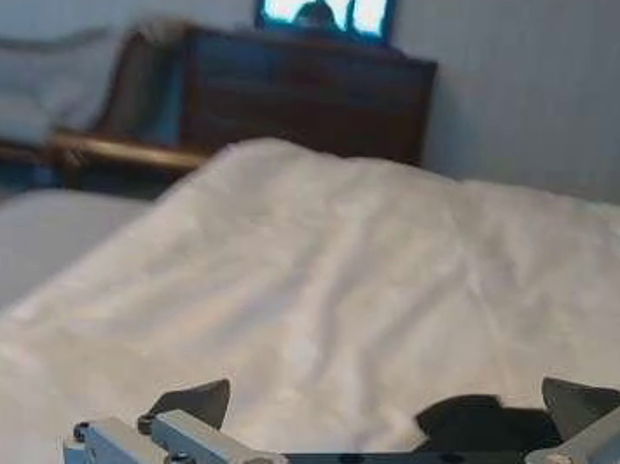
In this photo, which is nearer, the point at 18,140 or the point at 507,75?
the point at 18,140

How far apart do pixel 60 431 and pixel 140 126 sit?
10.074ft

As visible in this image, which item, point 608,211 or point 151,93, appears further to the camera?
point 151,93

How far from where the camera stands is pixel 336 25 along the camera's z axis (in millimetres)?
3544

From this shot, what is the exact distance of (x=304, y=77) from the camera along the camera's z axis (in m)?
3.171

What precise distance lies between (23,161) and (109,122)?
0.691 metres

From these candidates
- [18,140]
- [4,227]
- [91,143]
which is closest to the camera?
[4,227]

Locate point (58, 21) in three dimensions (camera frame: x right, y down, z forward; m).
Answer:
(-1.310, -1.101, 3.678)

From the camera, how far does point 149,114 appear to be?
11.178 feet

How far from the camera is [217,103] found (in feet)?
10.611

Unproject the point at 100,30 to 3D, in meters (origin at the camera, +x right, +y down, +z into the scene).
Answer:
(-1.090, -1.055, 3.666)

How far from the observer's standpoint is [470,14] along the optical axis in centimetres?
349.1

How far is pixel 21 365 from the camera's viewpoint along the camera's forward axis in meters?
0.509

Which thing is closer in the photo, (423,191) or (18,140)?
(423,191)

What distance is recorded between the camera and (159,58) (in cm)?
317.1

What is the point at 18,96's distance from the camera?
3322 millimetres

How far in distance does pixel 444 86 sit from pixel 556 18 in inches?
25.90

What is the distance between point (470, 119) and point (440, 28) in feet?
1.627

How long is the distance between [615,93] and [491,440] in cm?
355.3

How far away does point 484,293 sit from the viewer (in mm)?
870

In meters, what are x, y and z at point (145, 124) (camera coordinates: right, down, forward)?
(-0.797, -0.525, 3.419)

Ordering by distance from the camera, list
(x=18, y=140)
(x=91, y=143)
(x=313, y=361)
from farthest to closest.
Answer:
1. (x=18, y=140)
2. (x=91, y=143)
3. (x=313, y=361)

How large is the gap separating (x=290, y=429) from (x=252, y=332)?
0.175 m
